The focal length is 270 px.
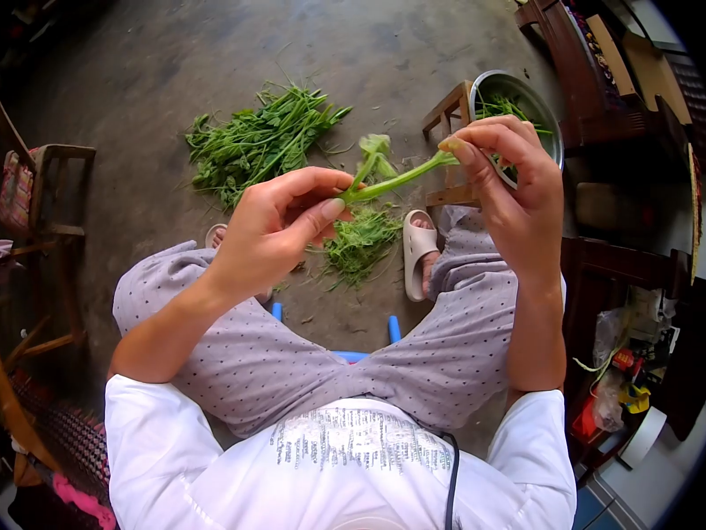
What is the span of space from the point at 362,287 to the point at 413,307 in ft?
0.606

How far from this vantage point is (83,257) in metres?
0.614

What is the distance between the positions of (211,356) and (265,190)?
10.39 inches

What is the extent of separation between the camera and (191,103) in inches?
23.40

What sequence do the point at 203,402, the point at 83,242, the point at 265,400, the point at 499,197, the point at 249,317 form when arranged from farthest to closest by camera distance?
the point at 83,242, the point at 249,317, the point at 265,400, the point at 203,402, the point at 499,197

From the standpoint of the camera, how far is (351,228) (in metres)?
0.717

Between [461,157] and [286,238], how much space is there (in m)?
0.129

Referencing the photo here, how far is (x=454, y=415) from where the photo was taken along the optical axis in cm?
36.8

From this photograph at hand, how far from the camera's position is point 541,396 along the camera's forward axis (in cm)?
24.4

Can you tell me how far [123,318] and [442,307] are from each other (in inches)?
18.99

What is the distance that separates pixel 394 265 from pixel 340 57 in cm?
67.1

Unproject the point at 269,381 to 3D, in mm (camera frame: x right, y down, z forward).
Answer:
(-126, 182, 380)

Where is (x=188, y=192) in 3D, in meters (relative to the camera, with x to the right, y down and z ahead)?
(-0.464, -0.209, 0.654)

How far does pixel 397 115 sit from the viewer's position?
2.332 ft

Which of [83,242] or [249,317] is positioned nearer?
[249,317]

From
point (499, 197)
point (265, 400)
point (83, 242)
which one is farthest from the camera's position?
point (83, 242)

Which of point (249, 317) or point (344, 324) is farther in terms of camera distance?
point (344, 324)

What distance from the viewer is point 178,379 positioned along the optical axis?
29.1 cm

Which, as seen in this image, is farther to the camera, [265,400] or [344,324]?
[344,324]

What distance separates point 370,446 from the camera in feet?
0.821

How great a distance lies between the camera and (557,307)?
18.1 cm

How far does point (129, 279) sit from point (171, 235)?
1.555 ft

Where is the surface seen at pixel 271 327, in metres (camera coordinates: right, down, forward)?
(-0.135, 0.105, 0.430)
